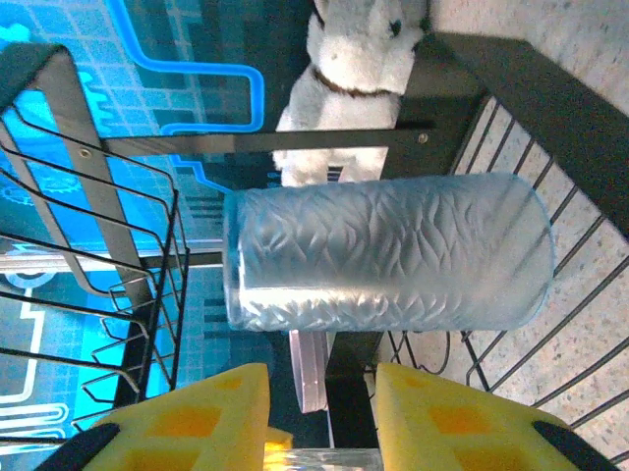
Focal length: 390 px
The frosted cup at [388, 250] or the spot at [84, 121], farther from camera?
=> The spot at [84, 121]
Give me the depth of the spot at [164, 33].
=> Approx. 0.406 m
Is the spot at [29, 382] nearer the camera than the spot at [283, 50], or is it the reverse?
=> The spot at [283, 50]
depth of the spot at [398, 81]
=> Approx. 0.335 m
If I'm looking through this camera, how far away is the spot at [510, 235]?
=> Approx. 0.171 m
